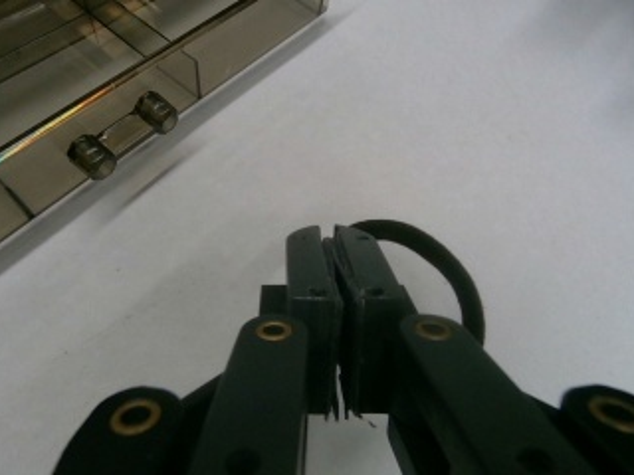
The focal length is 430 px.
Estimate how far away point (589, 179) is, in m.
0.17
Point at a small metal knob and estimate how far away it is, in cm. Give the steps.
Pixel: (153, 109)
Edges: (142, 97), (172, 128)
Span in the image = √((172 − 142)² + (128 − 97)²) = 43 px
True span ≈ 1.3 cm
Depth = focal length × true span ÷ span in the image = 430 × 1.3 ÷ 43 = 13.0 cm
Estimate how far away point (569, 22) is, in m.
0.21
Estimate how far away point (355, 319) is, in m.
0.08
